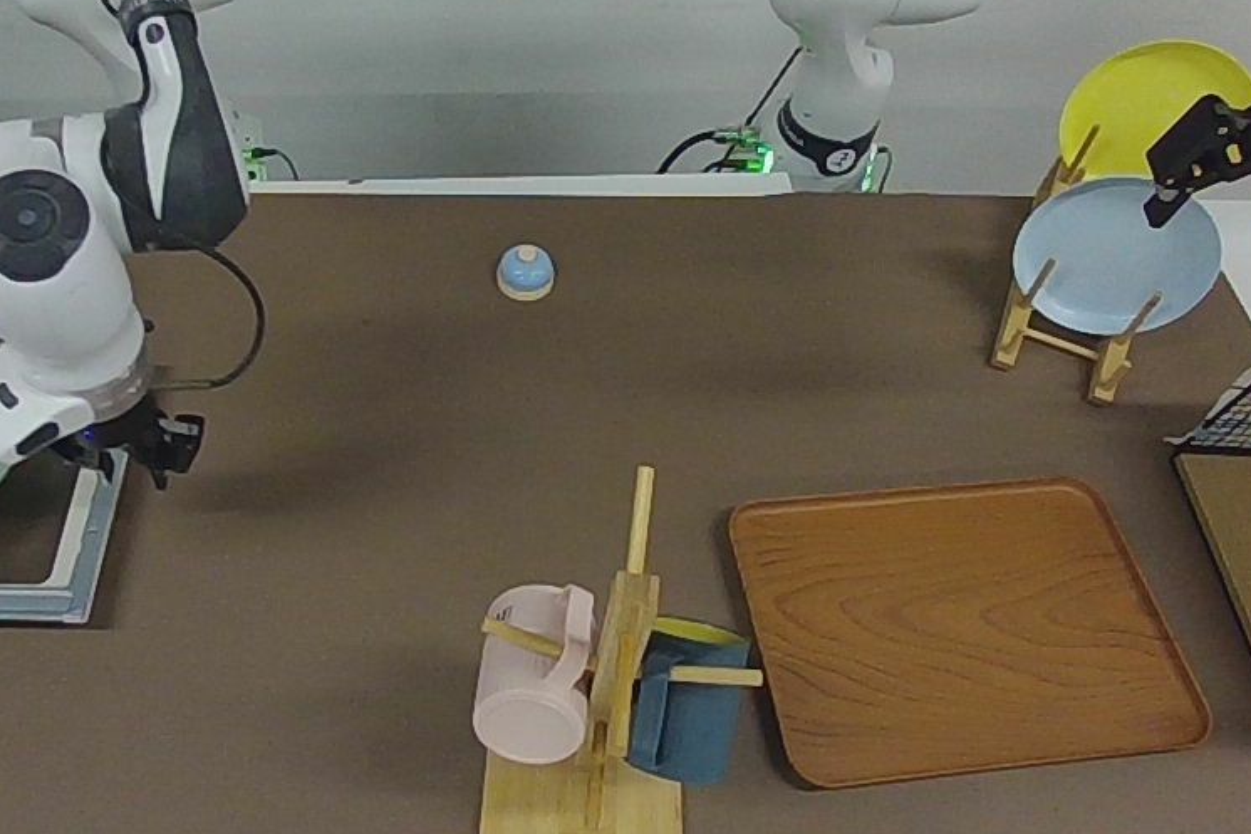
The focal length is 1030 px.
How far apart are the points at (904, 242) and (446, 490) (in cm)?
62.4
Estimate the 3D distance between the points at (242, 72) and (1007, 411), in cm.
137.9
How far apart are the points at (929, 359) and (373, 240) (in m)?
0.632
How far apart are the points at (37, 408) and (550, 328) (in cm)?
57.9
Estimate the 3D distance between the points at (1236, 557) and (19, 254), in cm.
106.2
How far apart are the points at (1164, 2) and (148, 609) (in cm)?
190.8
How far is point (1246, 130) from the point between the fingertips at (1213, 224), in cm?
10.1
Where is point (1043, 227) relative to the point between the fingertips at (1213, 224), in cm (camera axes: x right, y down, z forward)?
5.9, -5.3, 34.0
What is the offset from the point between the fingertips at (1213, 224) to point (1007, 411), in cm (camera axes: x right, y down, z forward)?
1.5, 14.0, 32.9
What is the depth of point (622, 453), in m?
1.038
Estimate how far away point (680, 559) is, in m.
0.966
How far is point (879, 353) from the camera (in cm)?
110.9
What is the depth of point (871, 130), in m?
1.282
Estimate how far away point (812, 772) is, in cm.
85.3
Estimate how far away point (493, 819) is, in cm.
82.1
